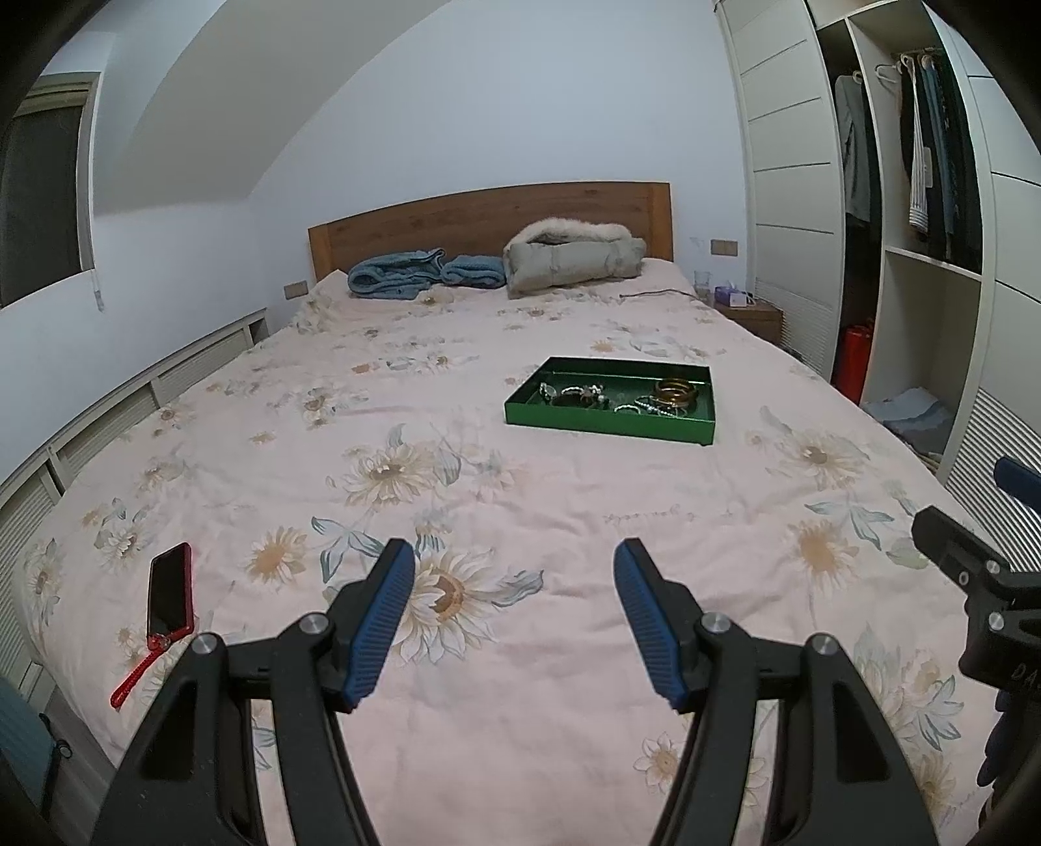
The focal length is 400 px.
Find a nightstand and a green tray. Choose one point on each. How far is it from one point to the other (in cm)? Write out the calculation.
Nightstand: at (760, 318), depth ≈ 152.2 cm
Green tray: at (626, 380), depth ≈ 69.4 cm
Difference across the image ≈ 102.5 cm
Depth difference = 152.2 − 69.4 = 82.8 cm
Distance = √(difference across the image² + depth difference²) = √(102.5² + 82.8²) = 131.8 cm
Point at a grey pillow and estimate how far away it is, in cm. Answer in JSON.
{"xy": [533, 265], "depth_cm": 137.9}
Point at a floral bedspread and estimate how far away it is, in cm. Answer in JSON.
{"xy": [514, 718], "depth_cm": 22.4}
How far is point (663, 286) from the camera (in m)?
1.365
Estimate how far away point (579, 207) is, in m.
1.666
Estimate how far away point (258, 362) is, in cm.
115.2
